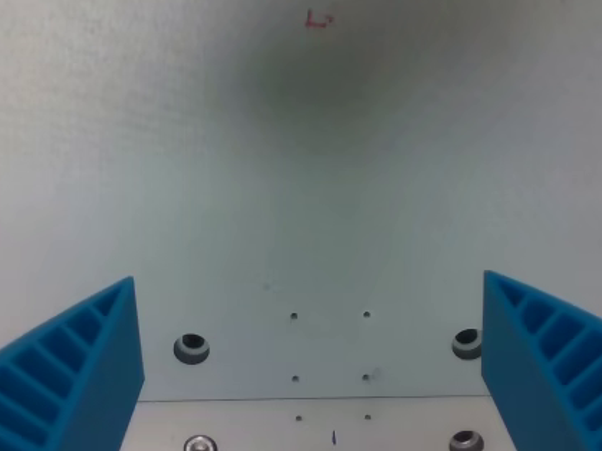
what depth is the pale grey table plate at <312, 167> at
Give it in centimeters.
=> 51 centimeters
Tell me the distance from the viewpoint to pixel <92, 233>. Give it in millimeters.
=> 533 millimeters
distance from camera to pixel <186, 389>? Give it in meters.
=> 0.59 meters
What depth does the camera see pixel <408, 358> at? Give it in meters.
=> 0.58 meters
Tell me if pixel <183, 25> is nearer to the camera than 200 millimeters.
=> no
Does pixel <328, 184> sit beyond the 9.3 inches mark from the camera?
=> yes
